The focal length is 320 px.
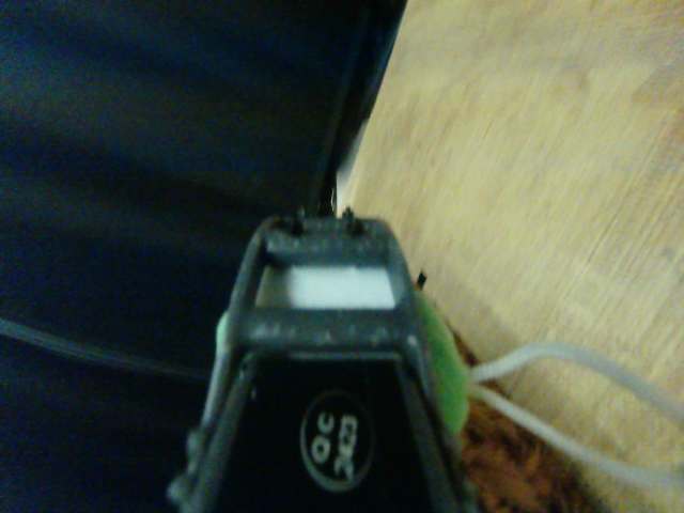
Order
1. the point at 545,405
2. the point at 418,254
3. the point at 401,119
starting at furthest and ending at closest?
1. the point at 401,119
2. the point at 418,254
3. the point at 545,405

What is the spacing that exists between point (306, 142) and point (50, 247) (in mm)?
451

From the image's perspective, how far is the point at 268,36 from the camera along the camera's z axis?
0.486 meters

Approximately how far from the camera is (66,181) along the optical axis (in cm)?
46.0

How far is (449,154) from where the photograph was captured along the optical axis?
0.932 feet

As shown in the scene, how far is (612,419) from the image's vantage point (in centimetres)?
11.9

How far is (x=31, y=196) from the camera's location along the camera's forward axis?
45.2cm

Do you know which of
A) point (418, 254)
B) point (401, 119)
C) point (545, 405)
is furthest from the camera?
point (401, 119)

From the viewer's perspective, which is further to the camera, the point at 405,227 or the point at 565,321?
the point at 405,227

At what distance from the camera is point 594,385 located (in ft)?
0.423

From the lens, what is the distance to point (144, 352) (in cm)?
53.1

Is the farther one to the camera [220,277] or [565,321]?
[220,277]

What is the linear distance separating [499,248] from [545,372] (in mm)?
80

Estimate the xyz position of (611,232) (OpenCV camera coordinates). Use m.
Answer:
(0.146, 0.000, 0.139)

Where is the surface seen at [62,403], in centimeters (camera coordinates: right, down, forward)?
(-43.8, 29.5, 49.8)

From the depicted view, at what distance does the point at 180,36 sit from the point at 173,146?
0.170 meters

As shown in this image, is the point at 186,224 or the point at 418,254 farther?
the point at 186,224

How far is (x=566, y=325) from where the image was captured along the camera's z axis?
148mm

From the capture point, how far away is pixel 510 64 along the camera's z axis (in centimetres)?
23.7

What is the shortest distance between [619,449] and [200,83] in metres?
0.585

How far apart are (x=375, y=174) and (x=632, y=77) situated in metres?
0.306

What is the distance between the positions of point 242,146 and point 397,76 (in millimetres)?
280

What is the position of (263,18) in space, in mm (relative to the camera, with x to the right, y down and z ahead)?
(-87, -351, 478)
